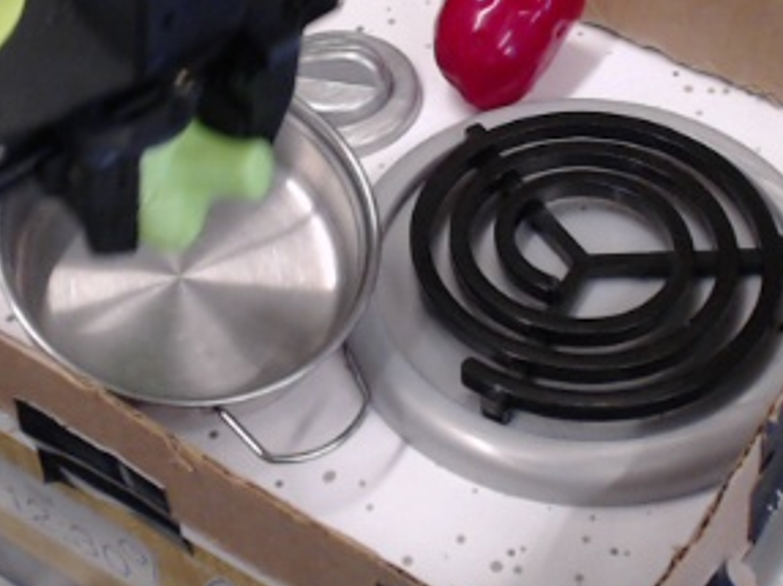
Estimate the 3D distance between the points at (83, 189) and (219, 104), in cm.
5.1
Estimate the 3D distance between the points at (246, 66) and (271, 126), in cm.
2.4
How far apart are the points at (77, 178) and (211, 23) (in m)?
0.043
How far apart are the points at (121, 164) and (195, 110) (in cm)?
5.5
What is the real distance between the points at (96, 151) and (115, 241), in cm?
3.9
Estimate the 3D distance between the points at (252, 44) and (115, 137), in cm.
3.9
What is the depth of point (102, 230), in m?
0.368
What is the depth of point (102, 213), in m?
0.361
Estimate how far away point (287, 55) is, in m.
0.368
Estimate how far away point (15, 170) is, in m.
0.342
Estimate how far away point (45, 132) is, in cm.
34.8
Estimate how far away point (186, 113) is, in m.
0.408
